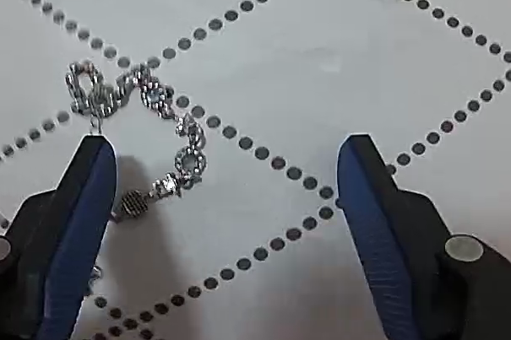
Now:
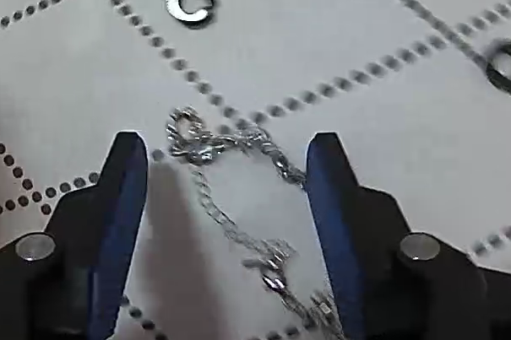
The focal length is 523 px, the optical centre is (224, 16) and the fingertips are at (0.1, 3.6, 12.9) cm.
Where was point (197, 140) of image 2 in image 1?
[98, 94]
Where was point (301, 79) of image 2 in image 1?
[192, 18]
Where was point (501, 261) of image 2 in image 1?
[424, 167]
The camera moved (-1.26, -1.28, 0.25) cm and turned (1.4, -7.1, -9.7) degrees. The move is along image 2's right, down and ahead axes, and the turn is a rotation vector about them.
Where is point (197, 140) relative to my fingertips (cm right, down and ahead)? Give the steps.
Match in image 1: (98, 94)
Lens distortion: small
Corrected for the turn = (98, 94) rotated by (-1.4, 7.1, 9.7) degrees = (152, 89)
Shift in y = 89 - 140 = -51 px
Pixels from centre = 89 - 16 = 73 px
Depth = (focal length * move down - pixels from centre * move ahead) / shift = (523 * (-1.28) - 73 * 0.25) / (-51) = (-669.44 - 18.25) / (-51) = -687.69 / (-51) = 13.5 cm
Right of the camera = (x - centre x) * depth / focal length = (197 - 224) * 13.5 / 523 = -0.7 cm
Down from the camera = (y - centre y) * depth / focal length = (140 - 16) * 13.5 / 523 = 3.2 cm
Offset = (right, down, depth) - fingertips = (-0.7, 3.2, 13.5) - (0.1, 3.6, 12.9) = (-0.8, -0.4, 0.6) cm
Between the fingers? maybe
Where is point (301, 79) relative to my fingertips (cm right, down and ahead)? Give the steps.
Match in image 1: (192, 18)
Lens distortion: small
Corrected for the turn = (192, 18) rotated by (-1.4, 7.1, 9.7) degrees = (256, 31)
Shift in y = 31 - 79 = -48 px
Pixels from centre = 31 - 16 = 15 px
Depth = (focal length * move down - pixels from centre * move ahead) / shift = (523 * (-1.28) - 15 * 0.25) / (-48) = (-669.44 - 3.75) / (-48) = -673.19 / (-48) = 14.0 cm
Right of the camera = (x - centre x) * depth / focal length = (301 - 224) * 14.0 / 523 = 2.1 cm
Down from the camera = (y - centre y) * depth / focal length = (79 - 16) * 14.0 / 523 = 1.7 cm
Offset = (right, down, depth) - fingertips = (2.1, 1.7, 14.0) - (0.1, 3.6, 12.9) = (2.0, -1.9, 1.1) cm
Between the fingers? no
